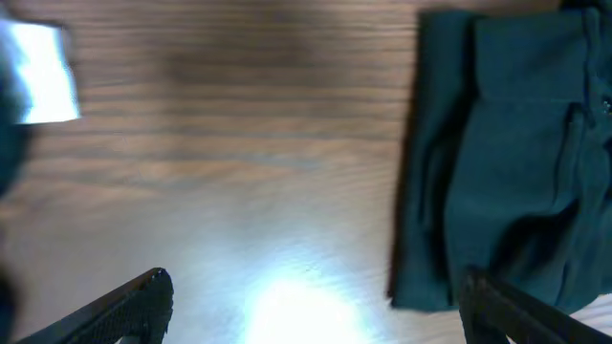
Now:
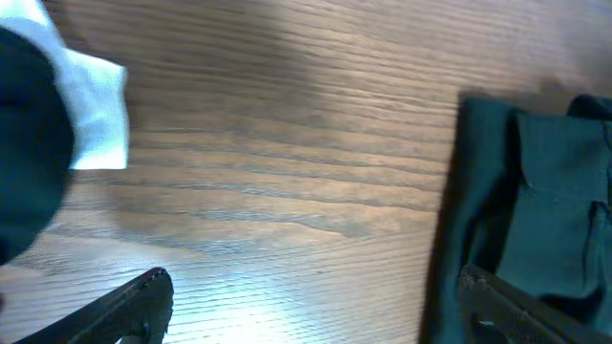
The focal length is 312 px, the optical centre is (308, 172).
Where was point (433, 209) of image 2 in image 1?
[393, 139]
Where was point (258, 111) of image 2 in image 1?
[191, 58]
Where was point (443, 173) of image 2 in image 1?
[402, 100]
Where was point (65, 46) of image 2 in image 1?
[8, 20]
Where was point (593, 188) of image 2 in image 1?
[567, 88]
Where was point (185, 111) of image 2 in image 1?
[121, 66]
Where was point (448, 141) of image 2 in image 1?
[407, 65]
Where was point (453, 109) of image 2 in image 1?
[411, 30]
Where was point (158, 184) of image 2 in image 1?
[107, 134]
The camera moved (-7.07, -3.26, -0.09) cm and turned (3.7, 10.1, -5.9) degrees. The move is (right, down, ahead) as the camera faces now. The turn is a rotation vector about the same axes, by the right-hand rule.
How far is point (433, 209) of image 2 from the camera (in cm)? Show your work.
In image 1: (393, 139)
Lens distortion: small
Without the rotation = (393, 139) rotated by (-3.7, -10.1, 5.9) degrees = (338, 166)
Disparity in x = 338 − 433 = -95 px
Pixels from centre = 338 − 308 = 30 px
Depth = (focal length × move right − pixels from centre × move ahead) ÷ disparity = (312 × (-7.07) − 30 × (-0.09)) ÷ (-95) = (-2205.84 − (-2.7)) ÷ (-95) = -2203.14 ÷ (-95) = 23.2 cm
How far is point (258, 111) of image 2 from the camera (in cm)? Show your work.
In image 1: (191, 58)
Lens distortion: small
Without the rotation = (191, 58) rotated by (-3.7, -10.1, 5.9) degrees = (140, 57)
Disparity in x = 140 − 258 = -118 px
Pixels from centre = 140 − 308 = -168 px
Depth = (focal length × move right − pixels from centre × move ahead) ÷ disparity = (312 × (-7.07) − (-168) × (-0.09)) ÷ (-118) = (-2205.84 − 15.12) ÷ (-118) = -2220.96 ÷ (-118) = 18.8 cm
